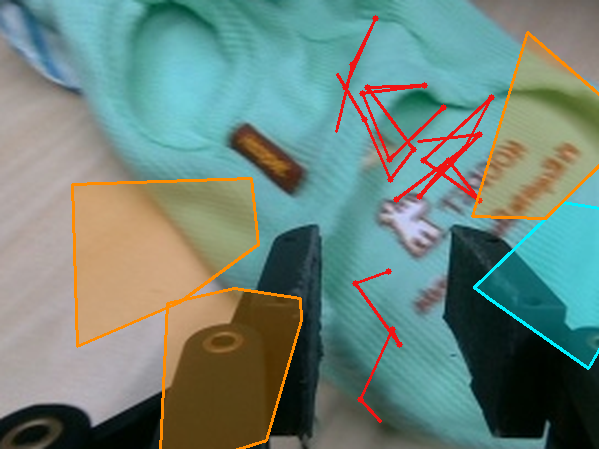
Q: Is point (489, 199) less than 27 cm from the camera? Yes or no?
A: Yes.
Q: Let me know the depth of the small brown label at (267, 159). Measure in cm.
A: 15.6 cm.
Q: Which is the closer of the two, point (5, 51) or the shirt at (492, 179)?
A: The shirt at (492, 179).
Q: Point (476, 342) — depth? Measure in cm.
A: 8.6 cm.
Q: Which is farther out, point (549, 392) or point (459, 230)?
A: Point (459, 230).
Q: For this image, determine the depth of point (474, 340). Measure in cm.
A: 8.7 cm.
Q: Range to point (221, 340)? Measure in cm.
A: 7.3 cm.
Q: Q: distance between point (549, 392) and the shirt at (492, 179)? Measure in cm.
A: 11.1 cm.
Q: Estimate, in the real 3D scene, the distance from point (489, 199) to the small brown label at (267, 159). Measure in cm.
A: 8.0 cm.
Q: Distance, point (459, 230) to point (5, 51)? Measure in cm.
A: 19.3 cm.
